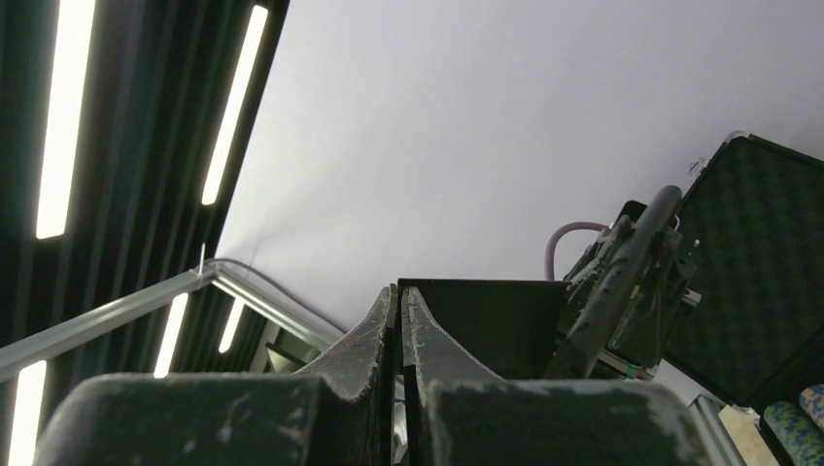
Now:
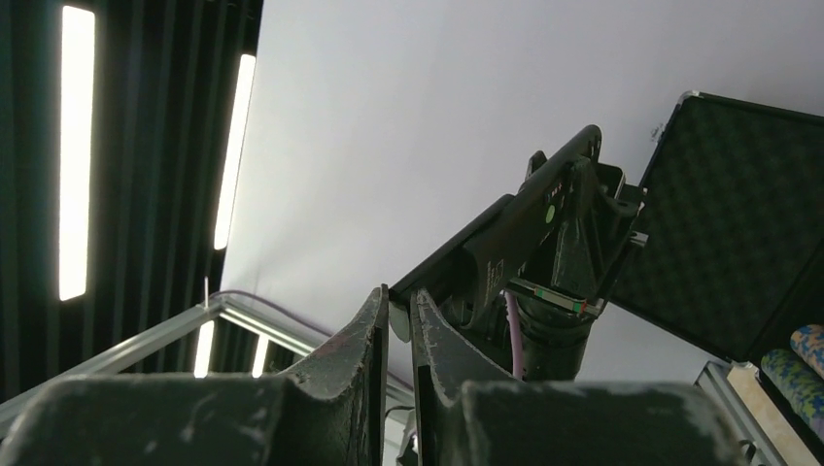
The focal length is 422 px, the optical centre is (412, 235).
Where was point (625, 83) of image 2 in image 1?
[669, 110]
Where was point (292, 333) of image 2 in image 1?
[284, 310]
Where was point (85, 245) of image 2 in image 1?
[69, 185]
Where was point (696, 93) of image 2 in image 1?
[746, 134]
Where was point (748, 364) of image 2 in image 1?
[749, 410]
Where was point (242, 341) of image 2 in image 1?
[218, 299]
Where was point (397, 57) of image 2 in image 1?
[437, 45]
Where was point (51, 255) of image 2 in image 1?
[31, 191]
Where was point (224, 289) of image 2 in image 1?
[219, 257]
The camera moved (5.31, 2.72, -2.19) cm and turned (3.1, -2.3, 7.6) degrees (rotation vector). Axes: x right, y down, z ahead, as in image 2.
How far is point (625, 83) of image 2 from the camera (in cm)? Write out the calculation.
In image 1: (669, 110)
Lens distortion: small
Without the rotation = (669, 110) rotated by (-3.1, 2.3, -7.6) degrees = (671, 98)
Parallax in x = 671 - 625 = 46 px
Pixels from centre = 671 - 412 = 259 px
Depth = (focal length * move right - pixels from centre * move ahead) / parallax = (422 * 5.31 - 259 * (-2.19)) / 46 = (2240.82 - (-567.21)) / 46 = 2808.03 / 46 = 61.0 cm
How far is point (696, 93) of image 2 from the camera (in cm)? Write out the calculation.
In image 1: (746, 134)
Lens distortion: small
Without the rotation = (746, 134) rotated by (-3.1, 2.3, -7.6) degrees = (754, 110)
Parallax in x = 754 - 696 = 58 px
Pixels from centre = 754 - 412 = 342 px
Depth = (focal length * move right - pixels from centre * move ahead) / parallax = (422 * 5.31 - 342 * (-2.19)) / 58 = (2240.82 - (-748.98)) / 58 = 2989.8 / 58 = 51.5 cm
